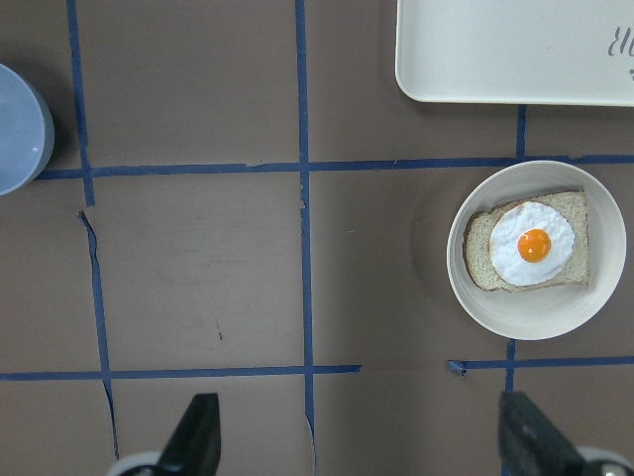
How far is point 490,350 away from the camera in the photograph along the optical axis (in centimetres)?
54.5

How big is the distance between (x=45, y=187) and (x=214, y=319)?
0.781 ft

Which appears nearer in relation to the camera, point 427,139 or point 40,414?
point 427,139

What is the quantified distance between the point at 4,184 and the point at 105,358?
0.222 meters

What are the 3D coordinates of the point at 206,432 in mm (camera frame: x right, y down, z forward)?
(-32, 55, 130)

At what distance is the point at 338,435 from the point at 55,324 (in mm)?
359

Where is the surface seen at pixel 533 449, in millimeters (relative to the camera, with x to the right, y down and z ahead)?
(57, 56, 122)

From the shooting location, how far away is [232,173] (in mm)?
510

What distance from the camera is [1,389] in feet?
1.786

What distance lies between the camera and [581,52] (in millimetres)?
494

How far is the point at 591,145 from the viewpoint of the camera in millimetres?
512

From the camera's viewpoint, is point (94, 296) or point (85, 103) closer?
point (85, 103)

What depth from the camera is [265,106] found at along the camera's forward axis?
1.640ft

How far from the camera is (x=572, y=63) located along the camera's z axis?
495 millimetres

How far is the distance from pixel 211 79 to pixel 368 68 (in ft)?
0.554

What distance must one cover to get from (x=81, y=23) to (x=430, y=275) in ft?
1.536

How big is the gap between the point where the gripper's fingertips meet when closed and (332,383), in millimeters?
405

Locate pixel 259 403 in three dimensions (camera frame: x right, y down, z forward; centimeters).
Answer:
(-7.3, 19.6, 55.1)

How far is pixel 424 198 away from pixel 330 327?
7.24 inches

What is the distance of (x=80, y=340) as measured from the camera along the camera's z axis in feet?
1.760

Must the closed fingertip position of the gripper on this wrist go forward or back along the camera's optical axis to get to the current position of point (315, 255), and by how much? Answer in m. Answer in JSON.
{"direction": "forward", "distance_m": 0.365}

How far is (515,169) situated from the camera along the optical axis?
49.0cm

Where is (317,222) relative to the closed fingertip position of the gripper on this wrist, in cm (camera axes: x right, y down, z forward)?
(-1.5, -7.7, 35.9)

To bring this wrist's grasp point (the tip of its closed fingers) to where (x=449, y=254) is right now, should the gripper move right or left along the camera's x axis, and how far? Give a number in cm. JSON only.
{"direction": "right", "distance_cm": 12.7}
